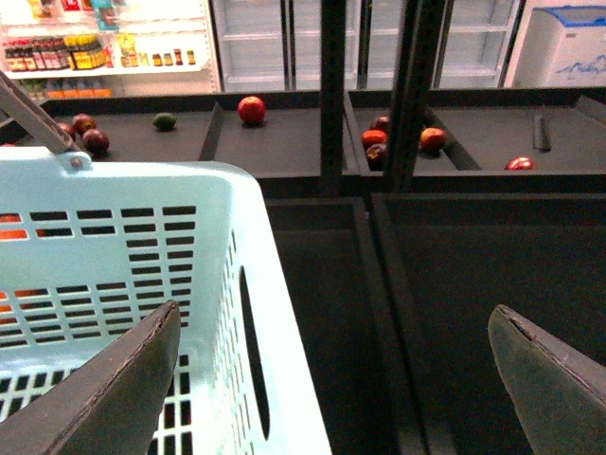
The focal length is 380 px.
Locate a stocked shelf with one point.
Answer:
(56,52)

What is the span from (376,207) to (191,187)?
540mm

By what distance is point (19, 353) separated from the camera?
0.326 metres

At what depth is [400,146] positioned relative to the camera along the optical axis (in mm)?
757

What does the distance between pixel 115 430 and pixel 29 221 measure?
0.254 meters

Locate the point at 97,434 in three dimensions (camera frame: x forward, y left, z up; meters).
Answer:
(0.066, 0.037, -0.036)

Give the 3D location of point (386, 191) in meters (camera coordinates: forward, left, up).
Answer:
(0.831, -0.183, 0.090)

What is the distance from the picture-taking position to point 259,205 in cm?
24.8

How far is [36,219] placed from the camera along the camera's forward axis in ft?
0.899

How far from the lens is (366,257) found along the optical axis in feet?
2.132

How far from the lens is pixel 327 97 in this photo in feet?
2.264

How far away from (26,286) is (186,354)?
0.143 meters

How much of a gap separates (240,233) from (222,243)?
0.217 feet

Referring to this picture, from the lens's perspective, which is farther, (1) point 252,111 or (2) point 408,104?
(1) point 252,111

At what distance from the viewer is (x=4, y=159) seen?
241 mm

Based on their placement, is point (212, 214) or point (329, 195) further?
point (329, 195)

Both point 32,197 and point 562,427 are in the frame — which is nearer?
point 562,427

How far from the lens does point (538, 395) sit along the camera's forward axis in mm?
82
